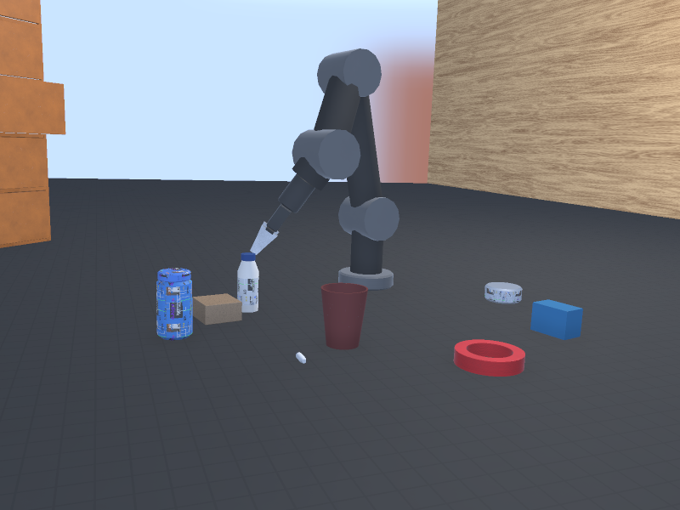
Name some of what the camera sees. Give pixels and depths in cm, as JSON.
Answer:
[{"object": "block", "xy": [557, 319], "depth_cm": 120.0}, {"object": "bottle", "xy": [248, 283], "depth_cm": 129.3}, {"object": "cup", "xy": [343, 314], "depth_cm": 106.9}]

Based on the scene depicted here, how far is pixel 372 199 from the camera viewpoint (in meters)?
1.518

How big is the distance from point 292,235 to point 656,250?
1.373 m

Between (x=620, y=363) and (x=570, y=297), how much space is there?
0.494 metres

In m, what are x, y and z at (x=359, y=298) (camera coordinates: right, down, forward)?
(0.033, 0.074, 1.070)

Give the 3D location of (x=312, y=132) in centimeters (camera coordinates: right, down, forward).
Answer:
(-6.0, -26.7, 137.0)

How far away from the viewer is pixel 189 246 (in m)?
2.089

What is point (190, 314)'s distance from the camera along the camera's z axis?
3.667 ft

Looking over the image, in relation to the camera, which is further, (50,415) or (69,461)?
(50,415)

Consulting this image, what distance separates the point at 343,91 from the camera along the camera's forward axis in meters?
1.402

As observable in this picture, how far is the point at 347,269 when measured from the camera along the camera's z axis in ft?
5.309

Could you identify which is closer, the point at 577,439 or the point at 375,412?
the point at 577,439

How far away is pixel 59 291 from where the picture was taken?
1418mm

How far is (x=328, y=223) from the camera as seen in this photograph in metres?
2.829

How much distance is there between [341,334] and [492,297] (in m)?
0.521

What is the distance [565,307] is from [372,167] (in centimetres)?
55.7

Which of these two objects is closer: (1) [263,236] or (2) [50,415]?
(2) [50,415]

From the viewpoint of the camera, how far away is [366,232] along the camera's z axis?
1510mm
